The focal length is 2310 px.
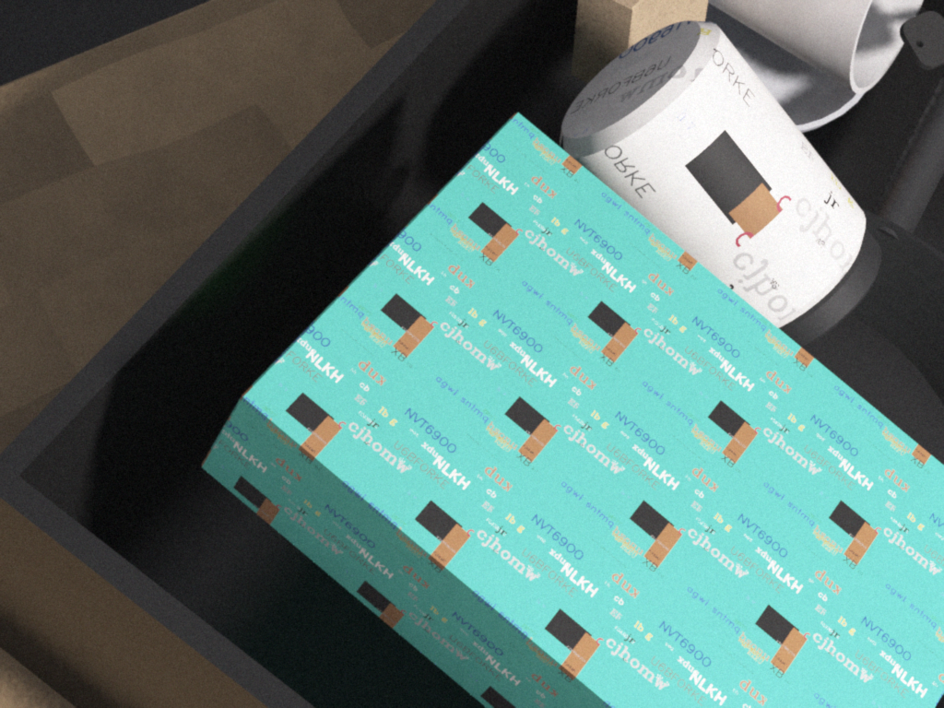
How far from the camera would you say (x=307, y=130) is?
45.47 inches

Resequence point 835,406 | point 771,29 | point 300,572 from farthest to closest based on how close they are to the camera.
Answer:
point 771,29, point 300,572, point 835,406

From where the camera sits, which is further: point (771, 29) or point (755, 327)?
point (771, 29)

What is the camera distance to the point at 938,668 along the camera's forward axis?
34.95 inches

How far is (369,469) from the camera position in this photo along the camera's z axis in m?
0.841

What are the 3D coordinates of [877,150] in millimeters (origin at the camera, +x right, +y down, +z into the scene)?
(212, -107, 1213)

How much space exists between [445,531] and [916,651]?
193mm

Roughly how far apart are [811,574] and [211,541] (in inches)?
11.63

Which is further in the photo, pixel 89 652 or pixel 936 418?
pixel 936 418

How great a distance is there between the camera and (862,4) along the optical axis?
3.637 feet

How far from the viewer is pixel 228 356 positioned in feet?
3.416

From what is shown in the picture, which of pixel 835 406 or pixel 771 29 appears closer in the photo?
pixel 835 406

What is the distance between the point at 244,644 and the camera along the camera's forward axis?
40.53 inches

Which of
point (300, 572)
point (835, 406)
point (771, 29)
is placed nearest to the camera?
point (835, 406)

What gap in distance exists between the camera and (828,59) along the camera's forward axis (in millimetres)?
1135

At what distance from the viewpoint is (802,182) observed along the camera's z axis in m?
1.002

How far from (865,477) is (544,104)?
0.341 metres

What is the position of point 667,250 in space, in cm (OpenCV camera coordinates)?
(8.0, -4.2, 93.9)

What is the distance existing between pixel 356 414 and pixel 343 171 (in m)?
0.183

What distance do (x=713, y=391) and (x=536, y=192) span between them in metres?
0.107

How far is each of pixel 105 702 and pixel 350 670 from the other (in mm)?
118

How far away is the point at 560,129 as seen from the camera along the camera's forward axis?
3.873 ft

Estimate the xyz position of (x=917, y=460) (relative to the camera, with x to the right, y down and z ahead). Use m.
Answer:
(0.180, 0.043, 0.933)
